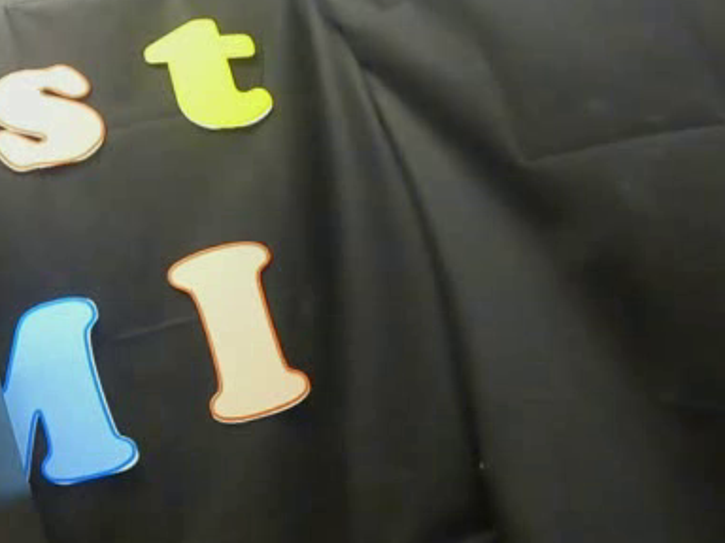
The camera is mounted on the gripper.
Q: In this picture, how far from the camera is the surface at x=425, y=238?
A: ~0.946 m.
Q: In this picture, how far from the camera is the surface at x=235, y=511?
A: ~0.828 m.
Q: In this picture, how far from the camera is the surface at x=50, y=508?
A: ~0.716 m.
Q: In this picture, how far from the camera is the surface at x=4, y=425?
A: ~0.546 m.
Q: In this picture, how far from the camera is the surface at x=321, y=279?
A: ~0.967 m.
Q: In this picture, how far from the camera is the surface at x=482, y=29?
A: ~0.857 m.
